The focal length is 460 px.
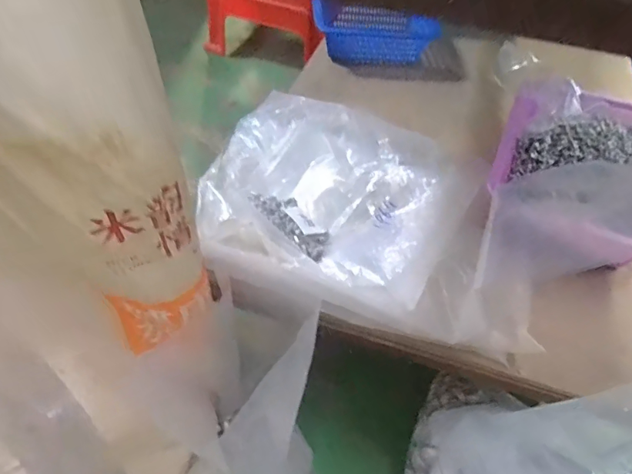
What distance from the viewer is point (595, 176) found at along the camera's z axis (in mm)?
553

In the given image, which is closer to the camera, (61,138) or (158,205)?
(61,138)

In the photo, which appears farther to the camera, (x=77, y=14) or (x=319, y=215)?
(x=319, y=215)

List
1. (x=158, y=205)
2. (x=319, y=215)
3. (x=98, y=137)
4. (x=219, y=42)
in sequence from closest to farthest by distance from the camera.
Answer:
1. (x=98, y=137)
2. (x=158, y=205)
3. (x=319, y=215)
4. (x=219, y=42)

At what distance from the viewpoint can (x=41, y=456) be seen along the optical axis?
450 mm

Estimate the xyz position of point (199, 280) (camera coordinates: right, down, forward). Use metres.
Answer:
(-0.112, 0.042, 0.447)

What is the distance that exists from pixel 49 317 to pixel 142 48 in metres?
0.27

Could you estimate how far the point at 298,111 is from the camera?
0.69 meters

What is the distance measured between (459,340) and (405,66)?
0.58 m

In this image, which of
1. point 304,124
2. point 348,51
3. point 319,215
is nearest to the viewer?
point 319,215

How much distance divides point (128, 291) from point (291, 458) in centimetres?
32.0

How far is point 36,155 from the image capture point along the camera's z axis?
0.823ft

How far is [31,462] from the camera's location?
0.45 metres

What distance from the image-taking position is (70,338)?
1.439 ft

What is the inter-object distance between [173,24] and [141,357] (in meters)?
1.00

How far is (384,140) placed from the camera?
671mm

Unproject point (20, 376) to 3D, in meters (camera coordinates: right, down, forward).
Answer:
(-0.260, 0.123, 0.413)

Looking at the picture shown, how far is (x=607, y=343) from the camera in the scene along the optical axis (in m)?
0.52

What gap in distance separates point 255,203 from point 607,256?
435 millimetres

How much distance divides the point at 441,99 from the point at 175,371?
0.61 meters

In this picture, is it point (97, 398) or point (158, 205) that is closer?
point (158, 205)

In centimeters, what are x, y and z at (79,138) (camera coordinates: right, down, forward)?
(-12.6, -5.3, 25.0)

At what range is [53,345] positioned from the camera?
16.91 inches
